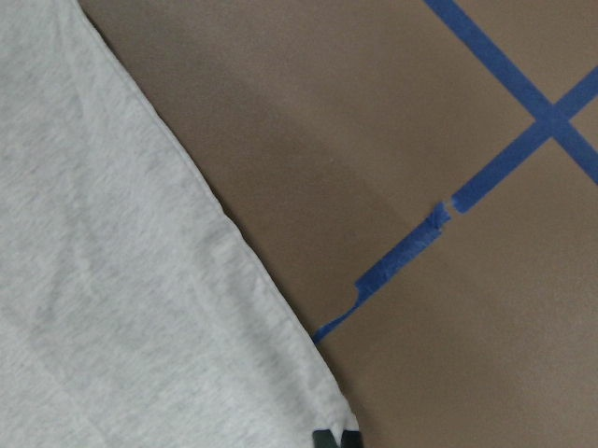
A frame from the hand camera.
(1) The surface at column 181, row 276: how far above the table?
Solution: It's 0 mm up.
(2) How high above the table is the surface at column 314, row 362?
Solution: Its height is 16 mm.
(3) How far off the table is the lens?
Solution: It's 208 mm up.
